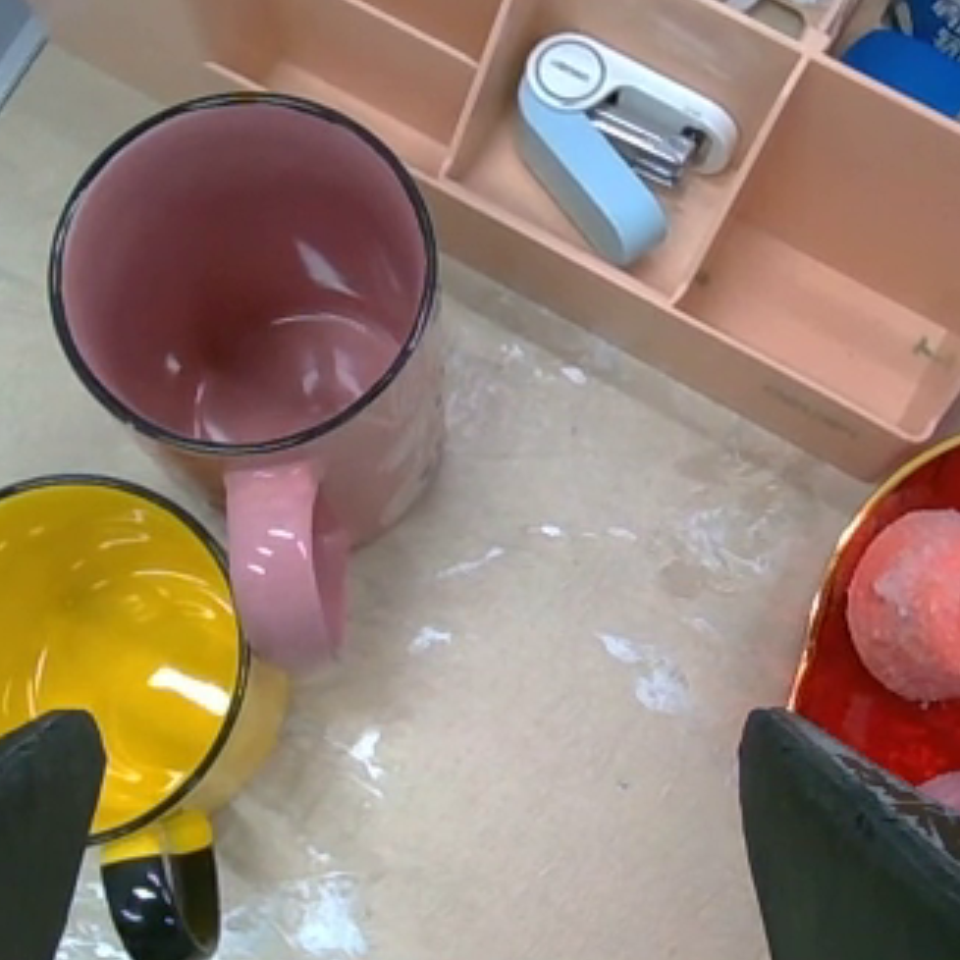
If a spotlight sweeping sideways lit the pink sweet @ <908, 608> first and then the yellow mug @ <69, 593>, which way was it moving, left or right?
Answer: left
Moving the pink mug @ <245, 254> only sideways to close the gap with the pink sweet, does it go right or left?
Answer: right
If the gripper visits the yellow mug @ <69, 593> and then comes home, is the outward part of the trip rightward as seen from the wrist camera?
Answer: no
